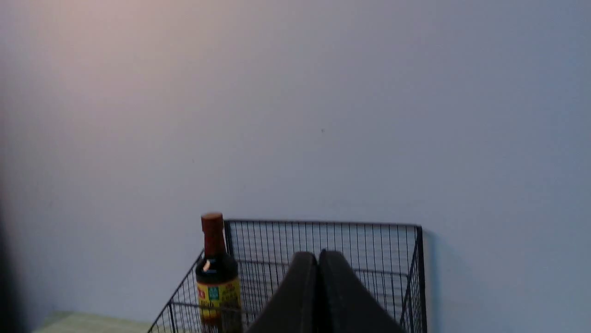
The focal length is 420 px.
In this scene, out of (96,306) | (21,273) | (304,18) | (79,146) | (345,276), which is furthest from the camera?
(21,273)

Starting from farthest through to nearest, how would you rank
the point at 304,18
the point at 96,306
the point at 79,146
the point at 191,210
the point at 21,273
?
1. the point at 21,273
2. the point at 96,306
3. the point at 79,146
4. the point at 191,210
5. the point at 304,18

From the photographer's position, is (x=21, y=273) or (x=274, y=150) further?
(x=21, y=273)

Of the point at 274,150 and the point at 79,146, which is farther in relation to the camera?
the point at 79,146

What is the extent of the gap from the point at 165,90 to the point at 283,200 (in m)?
0.302

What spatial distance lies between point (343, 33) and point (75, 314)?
0.893 metres

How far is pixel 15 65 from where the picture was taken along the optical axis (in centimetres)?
90.7

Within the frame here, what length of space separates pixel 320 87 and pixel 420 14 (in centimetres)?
17.9

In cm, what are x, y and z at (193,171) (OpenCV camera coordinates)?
(-20.9, -0.5, 79.1)

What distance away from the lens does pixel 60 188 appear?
0.932 metres

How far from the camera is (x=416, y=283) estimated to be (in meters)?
0.657

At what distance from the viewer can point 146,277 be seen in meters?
0.891

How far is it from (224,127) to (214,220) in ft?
0.639

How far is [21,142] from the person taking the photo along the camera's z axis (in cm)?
94.9

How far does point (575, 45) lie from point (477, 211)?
0.247 m

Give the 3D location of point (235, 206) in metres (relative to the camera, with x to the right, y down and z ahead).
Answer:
(-0.128, 0.061, 0.772)

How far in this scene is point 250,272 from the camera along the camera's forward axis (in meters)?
0.790

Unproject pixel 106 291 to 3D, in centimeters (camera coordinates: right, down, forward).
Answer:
(-44.3, 26.2, 94.5)

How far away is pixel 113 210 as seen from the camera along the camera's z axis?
2.914ft

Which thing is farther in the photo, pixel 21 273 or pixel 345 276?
pixel 21 273

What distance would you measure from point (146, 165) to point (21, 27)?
1.332 feet

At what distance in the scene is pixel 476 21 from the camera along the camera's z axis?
560 millimetres

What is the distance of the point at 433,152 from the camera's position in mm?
617
